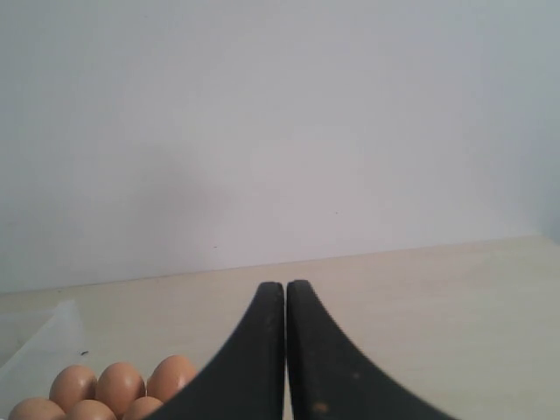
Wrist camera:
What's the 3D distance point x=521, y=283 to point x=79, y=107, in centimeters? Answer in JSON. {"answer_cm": 65.5}
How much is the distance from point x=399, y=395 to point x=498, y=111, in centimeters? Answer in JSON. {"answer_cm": 66.1}
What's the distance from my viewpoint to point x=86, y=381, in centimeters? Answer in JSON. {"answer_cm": 38.7}
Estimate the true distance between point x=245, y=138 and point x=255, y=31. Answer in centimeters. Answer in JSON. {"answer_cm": 14.9}
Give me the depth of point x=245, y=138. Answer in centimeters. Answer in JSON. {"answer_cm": 64.1}
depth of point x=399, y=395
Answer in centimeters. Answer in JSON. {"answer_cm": 6.6}
